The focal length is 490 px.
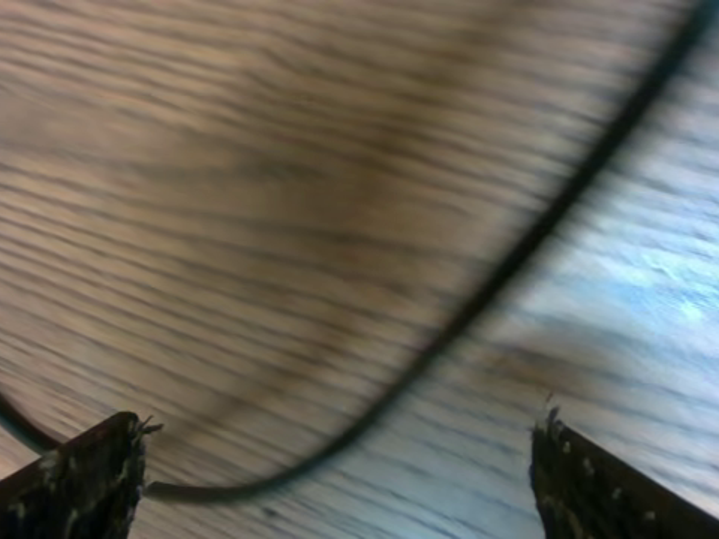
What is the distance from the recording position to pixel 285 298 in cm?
13.1

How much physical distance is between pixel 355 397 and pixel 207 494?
57 millimetres

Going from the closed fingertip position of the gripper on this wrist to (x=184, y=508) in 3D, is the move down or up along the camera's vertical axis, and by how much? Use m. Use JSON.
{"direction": "down", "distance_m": 0.039}

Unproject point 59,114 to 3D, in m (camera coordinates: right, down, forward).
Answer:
(-0.094, -0.048, 0.148)

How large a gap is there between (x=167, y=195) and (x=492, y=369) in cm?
10.1

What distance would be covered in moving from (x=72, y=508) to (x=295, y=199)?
0.08 m

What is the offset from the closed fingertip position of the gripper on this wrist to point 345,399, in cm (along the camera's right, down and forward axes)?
(0.0, 0.0, 3.4)

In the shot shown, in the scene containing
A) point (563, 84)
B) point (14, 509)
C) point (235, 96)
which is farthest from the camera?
point (235, 96)

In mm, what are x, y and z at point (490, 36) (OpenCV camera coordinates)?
(30, -54, 114)

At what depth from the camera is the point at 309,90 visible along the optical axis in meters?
0.13

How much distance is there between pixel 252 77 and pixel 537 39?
0.07m

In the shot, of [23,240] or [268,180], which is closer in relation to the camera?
[268,180]

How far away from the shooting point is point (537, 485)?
0.10m

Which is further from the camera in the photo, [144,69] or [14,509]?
[144,69]

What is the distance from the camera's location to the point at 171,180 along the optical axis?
0.14 metres

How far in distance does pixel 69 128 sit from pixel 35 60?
2.5cm

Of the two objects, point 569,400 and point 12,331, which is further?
point 12,331

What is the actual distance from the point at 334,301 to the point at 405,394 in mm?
30

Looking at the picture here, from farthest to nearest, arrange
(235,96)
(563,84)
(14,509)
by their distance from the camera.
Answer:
(235,96) > (563,84) > (14,509)

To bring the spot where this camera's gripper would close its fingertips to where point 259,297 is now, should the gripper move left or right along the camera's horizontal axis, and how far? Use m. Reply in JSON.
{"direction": "left", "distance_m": 0.024}

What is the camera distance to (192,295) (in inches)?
5.47

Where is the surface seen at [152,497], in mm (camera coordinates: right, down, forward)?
(-64, 71, 148)

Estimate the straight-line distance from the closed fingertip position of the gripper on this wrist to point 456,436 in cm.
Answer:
4.0

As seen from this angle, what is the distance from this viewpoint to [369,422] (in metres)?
0.13

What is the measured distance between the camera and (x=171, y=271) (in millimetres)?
140

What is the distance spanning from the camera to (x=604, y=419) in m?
0.11

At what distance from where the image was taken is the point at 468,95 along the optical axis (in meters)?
0.12
